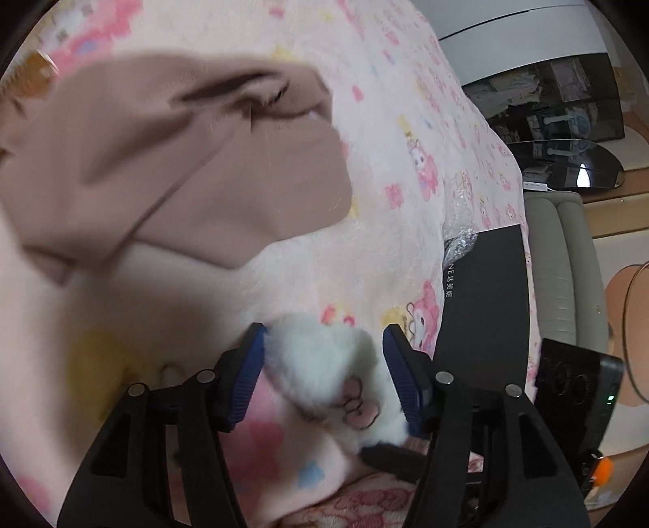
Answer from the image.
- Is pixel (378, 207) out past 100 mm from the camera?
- yes
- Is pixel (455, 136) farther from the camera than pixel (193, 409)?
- yes
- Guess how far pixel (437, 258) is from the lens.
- 248 mm or so.
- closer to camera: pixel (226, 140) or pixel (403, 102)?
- I'd say pixel (226, 140).
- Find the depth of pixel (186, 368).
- Around 81 mm.
